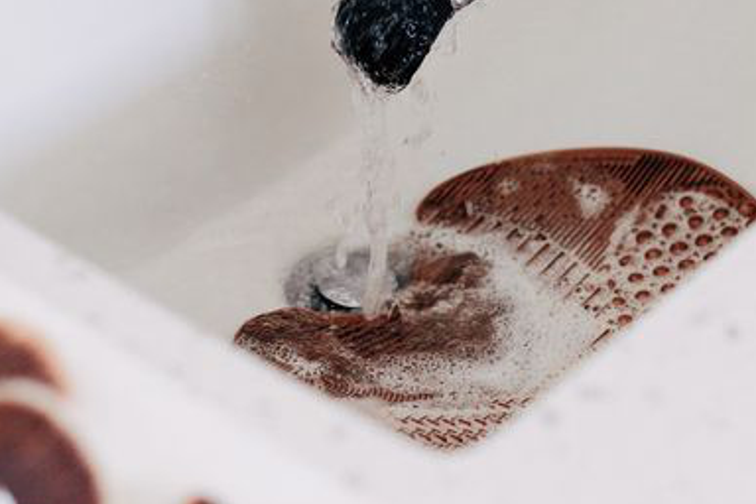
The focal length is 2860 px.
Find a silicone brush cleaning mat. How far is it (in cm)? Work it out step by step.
Location: (512, 286)
Edge pixels: (315, 384), (729, 180)
Apparent span = √((729 − 315)² + (384 − 180)²) = 462 px
Real span ≈ 18.3 cm
Distance from the camera = focal length × real span ÷ apparent span = 2860 × 18.3 ÷ 462 = 113.3 cm
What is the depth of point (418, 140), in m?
1.206
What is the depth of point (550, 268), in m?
1.141
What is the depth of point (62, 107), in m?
1.127
